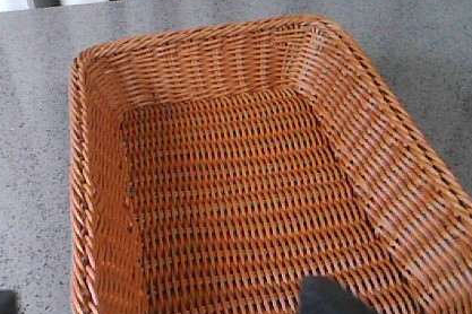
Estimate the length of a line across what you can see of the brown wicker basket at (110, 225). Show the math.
Physical size ≈ 23.8 cm
Opposite edges: (74, 234), (456, 182)
Apparent size = √((456 - 74)² + (234 - 182)²) = 386 px
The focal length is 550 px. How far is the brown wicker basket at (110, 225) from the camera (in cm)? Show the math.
Depth = focal length × physical size / apparent size = 550 × 23.8 / 386 = 33.9 cm
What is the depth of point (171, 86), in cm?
51.0
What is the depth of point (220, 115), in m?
0.492
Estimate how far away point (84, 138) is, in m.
0.405
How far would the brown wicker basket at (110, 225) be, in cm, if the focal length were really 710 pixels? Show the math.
Depth = focal length × physical size / apparent size = 710 × 23.8 / 386 = 43.8 cm
